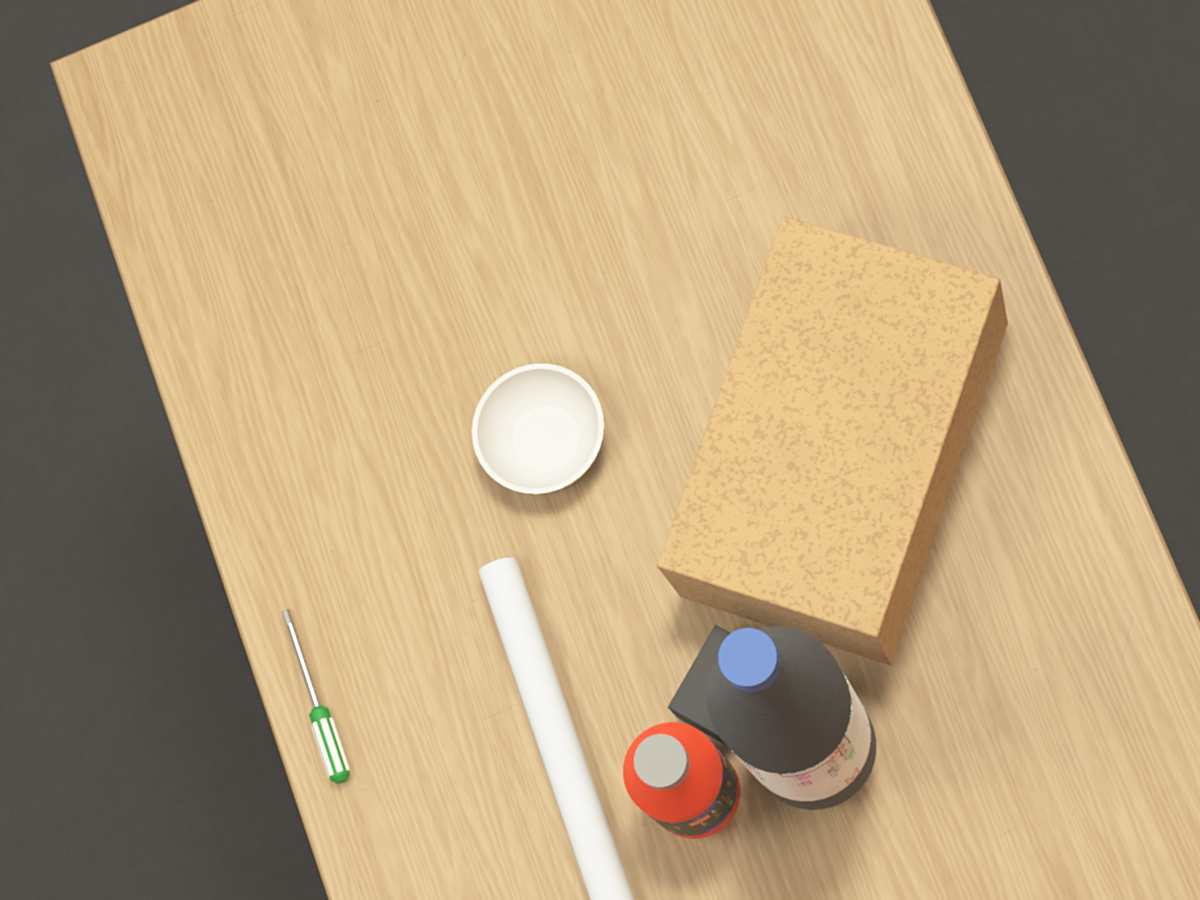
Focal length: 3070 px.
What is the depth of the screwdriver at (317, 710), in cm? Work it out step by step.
Physical span ≈ 11.6 cm
Edge pixels: (285, 609), (341, 782)
Span in the image = √((341 - 285)² + (782 - 609)²) = 182 px
Distance from the camera = focal length · physical span / span in the image = 3070 · 11.6 / 182 = 195.7 cm
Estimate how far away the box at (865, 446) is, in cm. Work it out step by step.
Physical span ≈ 15.2 cm
Edge pixels: (718, 396), (954, 477)
Span in the image = √((954 - 718)² + (477 - 396)²) = 250 px
Distance from the camera = focal length · physical span / span in the image = 3070 · 15.2 / 250 = 186.7 cm
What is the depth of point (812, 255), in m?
1.825
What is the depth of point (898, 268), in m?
1.813
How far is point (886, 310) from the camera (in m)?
1.808
